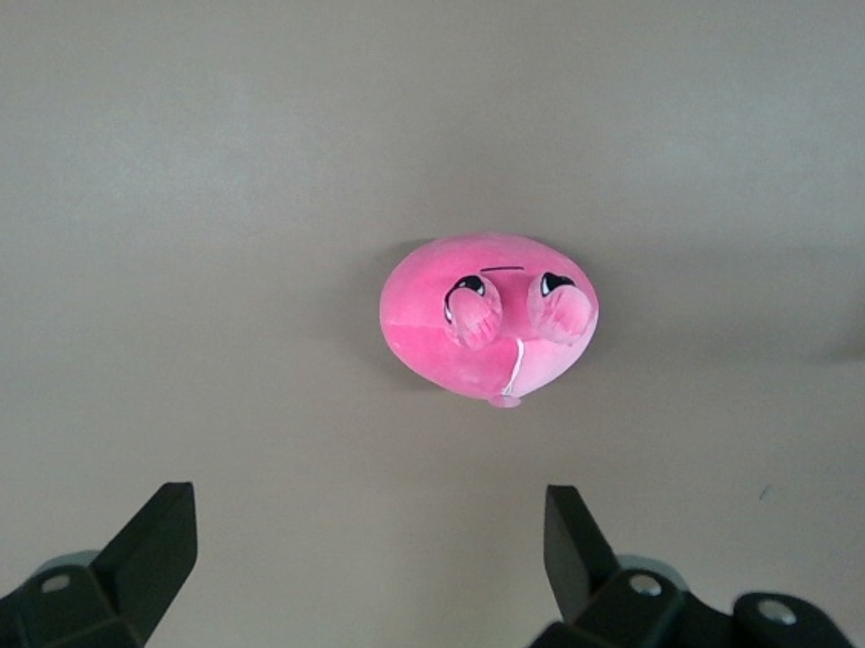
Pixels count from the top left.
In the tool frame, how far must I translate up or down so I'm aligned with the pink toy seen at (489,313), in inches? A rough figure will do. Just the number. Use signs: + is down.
-1
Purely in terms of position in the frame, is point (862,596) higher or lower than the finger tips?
lower
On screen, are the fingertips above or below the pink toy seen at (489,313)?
below
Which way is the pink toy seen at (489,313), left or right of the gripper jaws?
right
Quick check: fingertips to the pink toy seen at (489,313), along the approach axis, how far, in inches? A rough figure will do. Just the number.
10
